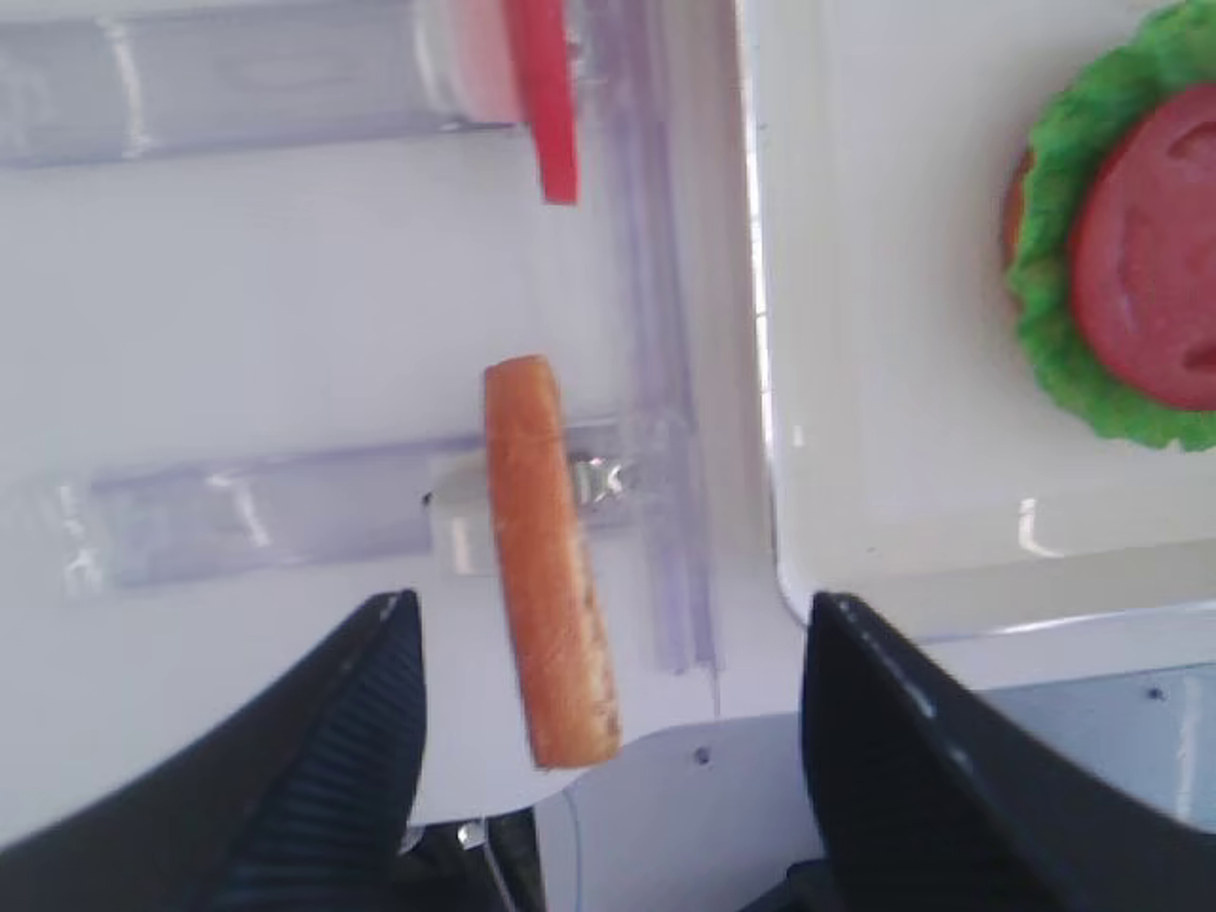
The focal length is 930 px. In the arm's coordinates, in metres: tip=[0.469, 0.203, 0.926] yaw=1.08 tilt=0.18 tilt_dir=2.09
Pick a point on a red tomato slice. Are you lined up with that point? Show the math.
Red tomato slice: pixel (1146, 227)
Spot straight below the gripper: (583, 495)
Offset right in the image ≈ 0.147 m
Offset up in the image ≈ 0.048 m
Image right, in the arm's axes = (cos(yaw), sin(yaw)) = (cos(1.08), sin(1.08)) = (0.471, 0.882)
Image up, in the arm's axes = (-sin(yaw), cos(yaw)) = (-0.882, 0.471)
Move = offset right × image right + offset up × image up = 0.147 × (0.471, 0.882) + 0.048 × (-0.882, 0.471) = (0.027, 0.152) m
New position = tip + move = (0.469, 0.203) + (0.027, 0.152) = (0.496, 0.355) m
Length of the move = √(0.027² + 0.152²) = 0.154 m
Lined up (within 0.02 m)? 0.154 ≥ 0.02, so no
